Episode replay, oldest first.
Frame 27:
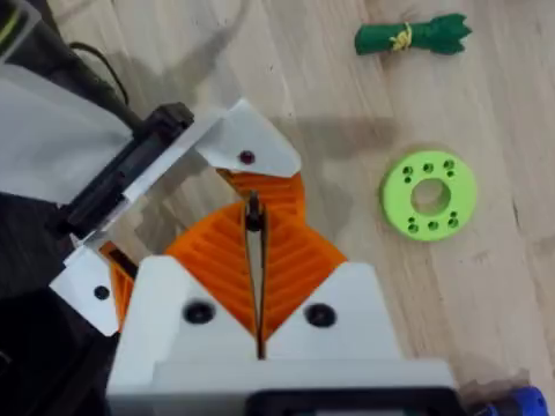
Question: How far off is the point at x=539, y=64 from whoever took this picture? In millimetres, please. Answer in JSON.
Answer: {"estimate_mm": 418}

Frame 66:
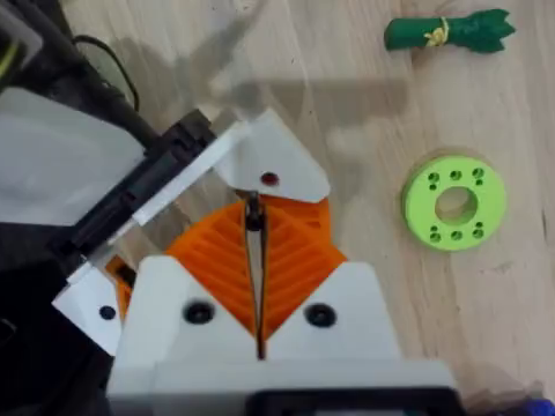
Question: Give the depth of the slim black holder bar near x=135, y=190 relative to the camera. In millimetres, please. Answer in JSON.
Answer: {"estimate_mm": 211}

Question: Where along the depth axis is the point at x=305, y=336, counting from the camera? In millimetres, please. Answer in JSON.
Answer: {"estimate_mm": 132}

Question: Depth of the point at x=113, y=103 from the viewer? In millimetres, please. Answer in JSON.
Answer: {"estimate_mm": 222}

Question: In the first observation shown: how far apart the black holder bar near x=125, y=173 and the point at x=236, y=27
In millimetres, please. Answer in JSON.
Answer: {"estimate_mm": 235}

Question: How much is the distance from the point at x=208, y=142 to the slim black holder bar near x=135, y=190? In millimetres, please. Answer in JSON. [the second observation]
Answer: {"estimate_mm": 45}

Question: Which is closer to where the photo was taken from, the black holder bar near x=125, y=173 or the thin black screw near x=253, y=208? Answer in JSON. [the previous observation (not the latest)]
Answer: {"estimate": "thin black screw"}

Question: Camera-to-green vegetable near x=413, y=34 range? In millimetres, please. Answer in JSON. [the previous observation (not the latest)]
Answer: {"estimate_mm": 389}

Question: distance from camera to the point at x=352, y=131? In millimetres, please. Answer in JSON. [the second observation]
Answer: {"estimate_mm": 399}

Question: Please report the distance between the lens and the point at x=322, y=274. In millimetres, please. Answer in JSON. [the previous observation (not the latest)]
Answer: {"estimate_mm": 159}

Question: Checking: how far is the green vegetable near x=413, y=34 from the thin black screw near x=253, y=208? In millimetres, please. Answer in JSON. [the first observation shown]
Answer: {"estimate_mm": 291}

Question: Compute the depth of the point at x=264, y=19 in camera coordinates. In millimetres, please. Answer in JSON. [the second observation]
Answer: {"estimate_mm": 372}

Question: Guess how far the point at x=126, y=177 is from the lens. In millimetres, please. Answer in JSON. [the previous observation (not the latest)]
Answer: {"estimate_mm": 233}

